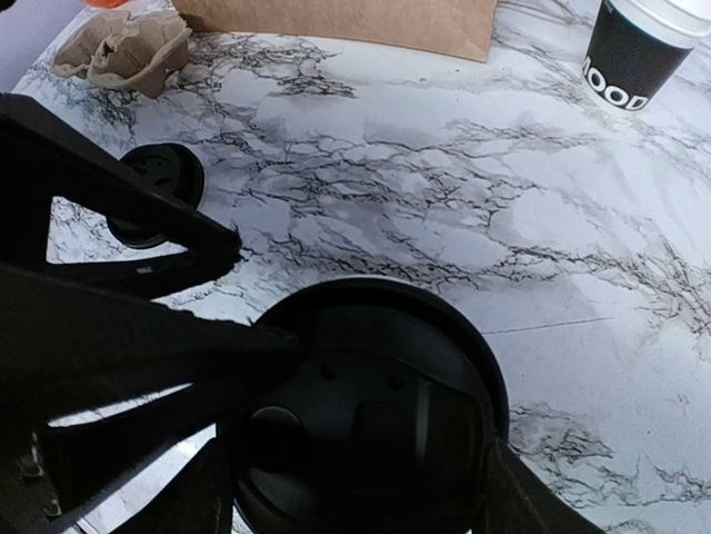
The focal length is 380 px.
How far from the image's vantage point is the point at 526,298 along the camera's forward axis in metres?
0.213

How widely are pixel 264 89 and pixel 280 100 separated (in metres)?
0.022

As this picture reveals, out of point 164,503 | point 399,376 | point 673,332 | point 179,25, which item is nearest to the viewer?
point 164,503

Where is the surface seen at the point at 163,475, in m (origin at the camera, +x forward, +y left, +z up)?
(0.201, 0.117, -0.136)

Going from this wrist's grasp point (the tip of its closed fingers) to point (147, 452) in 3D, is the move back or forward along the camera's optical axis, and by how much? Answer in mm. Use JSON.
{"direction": "back", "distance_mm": 27}

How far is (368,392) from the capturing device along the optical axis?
0.294ft

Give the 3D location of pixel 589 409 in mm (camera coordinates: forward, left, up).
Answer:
(186, -145, -87)

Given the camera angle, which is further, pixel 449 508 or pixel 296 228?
pixel 296 228

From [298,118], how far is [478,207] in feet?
0.486

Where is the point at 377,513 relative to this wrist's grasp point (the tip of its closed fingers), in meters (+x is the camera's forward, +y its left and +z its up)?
(-0.012, -0.007, -0.010)

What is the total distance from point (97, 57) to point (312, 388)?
1.333 feet

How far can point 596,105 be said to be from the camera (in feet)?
0.833

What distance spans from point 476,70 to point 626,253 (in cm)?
18.3

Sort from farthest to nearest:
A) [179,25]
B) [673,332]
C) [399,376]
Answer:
1. [179,25]
2. [673,332]
3. [399,376]

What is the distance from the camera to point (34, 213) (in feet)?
0.229

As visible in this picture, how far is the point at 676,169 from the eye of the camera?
0.745ft

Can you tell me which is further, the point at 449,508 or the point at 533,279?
the point at 533,279

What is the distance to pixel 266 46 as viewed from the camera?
1.028ft

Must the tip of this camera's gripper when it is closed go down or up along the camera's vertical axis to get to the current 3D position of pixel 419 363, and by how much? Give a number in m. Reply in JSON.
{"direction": "up", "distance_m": 0.028}

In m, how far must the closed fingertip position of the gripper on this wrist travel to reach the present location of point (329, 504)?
0.014

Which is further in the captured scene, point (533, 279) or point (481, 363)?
point (533, 279)

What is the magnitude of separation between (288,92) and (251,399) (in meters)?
0.263

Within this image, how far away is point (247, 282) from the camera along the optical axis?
23.8cm

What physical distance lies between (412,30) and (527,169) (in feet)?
0.487

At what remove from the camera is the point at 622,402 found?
0.601ft

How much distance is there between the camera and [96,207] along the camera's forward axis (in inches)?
3.09

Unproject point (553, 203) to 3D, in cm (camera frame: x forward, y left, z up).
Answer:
(23.1, -14.0, 4.1)
